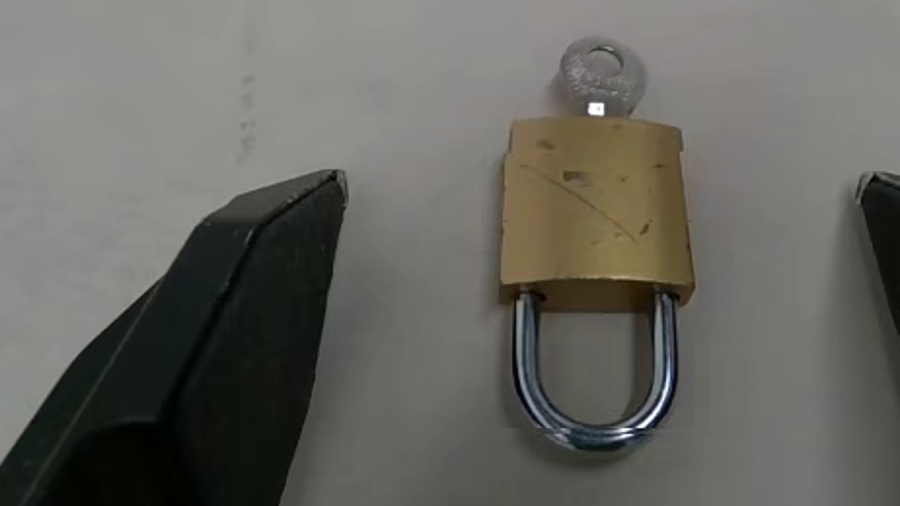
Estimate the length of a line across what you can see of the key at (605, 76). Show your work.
True size ≈ 1.2 cm
Opposite edges: (560, 73), (643, 80)
Size in the image = √((643 - 560)² + (80 - 73)²) = 83 px
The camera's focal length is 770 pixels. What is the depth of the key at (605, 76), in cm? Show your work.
Distance = focal length · true size / size in the image = 770 · 1.2 / 83 = 11.1 cm
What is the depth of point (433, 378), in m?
0.091
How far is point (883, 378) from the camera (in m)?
0.093
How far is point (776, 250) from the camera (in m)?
0.101
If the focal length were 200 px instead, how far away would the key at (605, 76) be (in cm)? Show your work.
Distance = focal length · true size / size in the image = 200 · 1.2 / 83 = 2.9 cm
